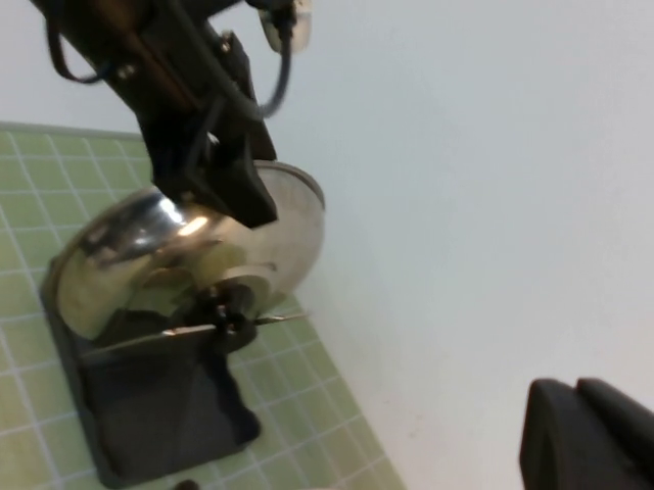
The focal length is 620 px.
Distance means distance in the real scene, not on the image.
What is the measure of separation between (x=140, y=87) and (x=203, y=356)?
0.344m

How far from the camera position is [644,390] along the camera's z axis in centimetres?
46.9

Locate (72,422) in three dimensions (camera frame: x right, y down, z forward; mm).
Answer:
(-192, 124, 474)

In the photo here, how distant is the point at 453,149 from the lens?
22.47 inches

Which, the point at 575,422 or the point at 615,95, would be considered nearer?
the point at 575,422

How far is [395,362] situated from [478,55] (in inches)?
12.21

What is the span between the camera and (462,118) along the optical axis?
0.560 metres

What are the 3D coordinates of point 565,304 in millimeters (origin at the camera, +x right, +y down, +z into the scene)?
(197, 38, 510)

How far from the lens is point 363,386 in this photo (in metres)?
0.670

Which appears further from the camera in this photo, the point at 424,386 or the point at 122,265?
the point at 424,386

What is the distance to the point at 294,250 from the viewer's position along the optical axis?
450mm

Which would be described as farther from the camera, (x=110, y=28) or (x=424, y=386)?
(x=424, y=386)

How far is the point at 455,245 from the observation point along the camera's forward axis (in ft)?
1.904

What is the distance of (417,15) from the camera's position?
58.0 centimetres

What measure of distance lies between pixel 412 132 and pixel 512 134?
10.6 centimetres

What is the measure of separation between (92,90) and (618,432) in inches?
29.82

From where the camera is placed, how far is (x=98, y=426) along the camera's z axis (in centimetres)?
47.6

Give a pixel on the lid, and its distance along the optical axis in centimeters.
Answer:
[154,256], 39.0 centimeters
